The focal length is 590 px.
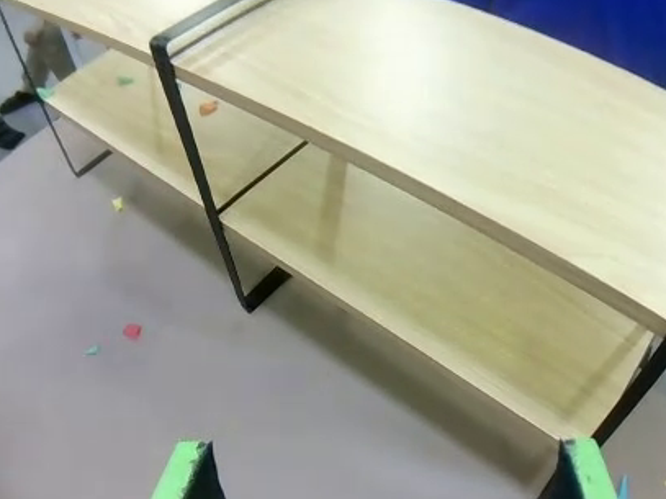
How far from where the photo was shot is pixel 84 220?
82.3 centimetres

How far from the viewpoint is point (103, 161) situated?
0.906 metres

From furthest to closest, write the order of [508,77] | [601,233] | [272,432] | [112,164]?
[112,164] > [272,432] > [508,77] > [601,233]

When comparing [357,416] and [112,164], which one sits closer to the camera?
[357,416]

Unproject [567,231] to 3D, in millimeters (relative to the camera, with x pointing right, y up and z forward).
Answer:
(122, 11, 293)

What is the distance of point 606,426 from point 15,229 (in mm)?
837

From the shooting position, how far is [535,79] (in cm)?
38.2

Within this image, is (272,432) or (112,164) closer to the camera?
(272,432)

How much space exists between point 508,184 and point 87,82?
0.666 meters

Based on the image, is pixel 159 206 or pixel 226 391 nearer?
pixel 226 391

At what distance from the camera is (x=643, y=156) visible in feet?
1.074

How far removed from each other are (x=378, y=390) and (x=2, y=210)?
0.672 metres

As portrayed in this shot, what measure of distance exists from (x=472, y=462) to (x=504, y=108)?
1.180 feet

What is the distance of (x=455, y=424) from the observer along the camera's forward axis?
58.2 cm

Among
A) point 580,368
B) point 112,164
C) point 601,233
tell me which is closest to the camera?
point 601,233

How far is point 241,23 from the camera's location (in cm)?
46.0

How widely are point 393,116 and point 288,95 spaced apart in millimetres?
74

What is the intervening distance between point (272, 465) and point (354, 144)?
14.38 inches

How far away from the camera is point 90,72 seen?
0.789 meters

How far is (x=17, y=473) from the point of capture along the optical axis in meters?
0.581

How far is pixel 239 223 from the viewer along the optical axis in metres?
0.568

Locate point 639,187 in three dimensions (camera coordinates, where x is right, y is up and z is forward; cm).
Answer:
(17.6, 3.9, 31.1)

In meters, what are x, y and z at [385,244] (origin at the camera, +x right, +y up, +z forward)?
(0.047, 0.005, 0.536)
